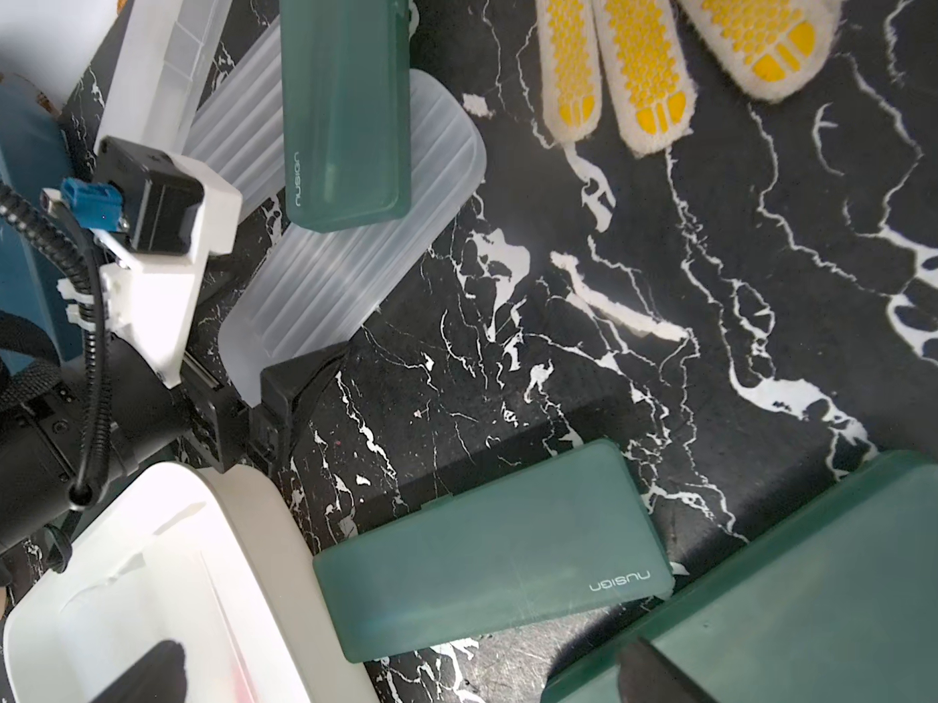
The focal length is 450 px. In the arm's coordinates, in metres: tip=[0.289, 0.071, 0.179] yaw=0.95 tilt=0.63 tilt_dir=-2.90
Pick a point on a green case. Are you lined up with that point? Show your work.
Green case: at (536, 547)
Where the gripper would land, going straight down: (546, 500)
Error right in the image ≈ -0.005 m
Error up in the image ≈ -0.023 m
Image right, in the arm's axes = (cos(yaw), sin(yaw)) = (cos(0.95), sin(0.95)) = (0.582, 0.813)
Image up, in the arm's axes = (-sin(yaw), cos(yaw)) = (-0.813, 0.582)
Move = error right × image right + error up × image up = -0.005 × (0.582, 0.813) + (-0.023) × (-0.813, 0.582) = (0.016, -0.017) m
Goal = tip + move = (0.289, 0.071) + (0.016, -0.017) = (0.305, 0.054) m
Length of the move = √(0.016² + (-0.017)²) = 0.023 m
Lined up (within 0.02 m)? 0.023 ≥ 0.02, so no
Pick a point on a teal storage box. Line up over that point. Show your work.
Teal storage box: at (893, 600)
Where the gripper would land, going straight down: (546, 500)
Error right in the image ≈ 0.122 m
Error up in the image ≈ -0.017 m
Image right, in the arm's axes = (cos(yaw), sin(yaw)) = (cos(0.95), sin(0.95)) = (0.582, 0.813)
Image up, in the arm's axes = (-sin(yaw), cos(yaw)) = (-0.813, 0.582)
Move = error right × image right + error up × image up = 0.122 × (0.582, 0.813) + (-0.017) × (-0.813, 0.582) = (0.085, 0.089) m
Goal = tip + move = (0.289, 0.071) + (0.085, 0.089) = (0.374, 0.160) m
Length of the move = √(0.085² + 0.089²) = 0.123 m
Lined up before the move (within 0.02 m)? 0.123 ≥ 0.02, so no
